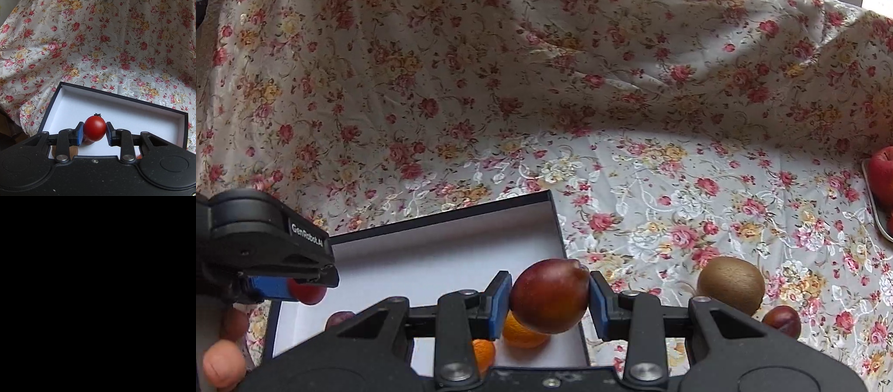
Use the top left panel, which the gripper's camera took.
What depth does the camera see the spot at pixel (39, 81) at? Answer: approximately 27.7 cm
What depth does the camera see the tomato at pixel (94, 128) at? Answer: approximately 13.1 cm
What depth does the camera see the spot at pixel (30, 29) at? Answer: approximately 18.2 cm
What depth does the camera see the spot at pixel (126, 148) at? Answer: approximately 7.0 cm
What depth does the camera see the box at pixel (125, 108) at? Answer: approximately 25.6 cm
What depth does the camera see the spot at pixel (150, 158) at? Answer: approximately 5.6 cm
